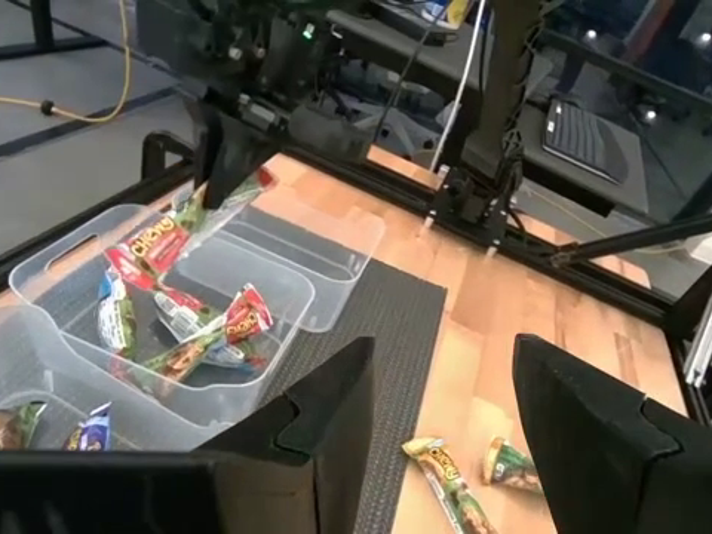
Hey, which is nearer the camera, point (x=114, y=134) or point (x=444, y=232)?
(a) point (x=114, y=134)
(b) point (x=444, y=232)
b
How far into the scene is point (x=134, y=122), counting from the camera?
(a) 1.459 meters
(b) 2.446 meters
b
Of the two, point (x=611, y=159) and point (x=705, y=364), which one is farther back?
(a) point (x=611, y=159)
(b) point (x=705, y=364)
a
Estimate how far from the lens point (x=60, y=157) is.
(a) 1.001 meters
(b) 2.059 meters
b
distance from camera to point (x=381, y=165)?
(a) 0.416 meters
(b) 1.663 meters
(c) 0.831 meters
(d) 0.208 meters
c
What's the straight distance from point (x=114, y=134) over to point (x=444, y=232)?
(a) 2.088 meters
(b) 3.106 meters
a
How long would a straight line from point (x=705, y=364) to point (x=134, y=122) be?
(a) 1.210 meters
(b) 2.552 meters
b
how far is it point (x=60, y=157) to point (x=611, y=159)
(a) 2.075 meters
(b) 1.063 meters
a
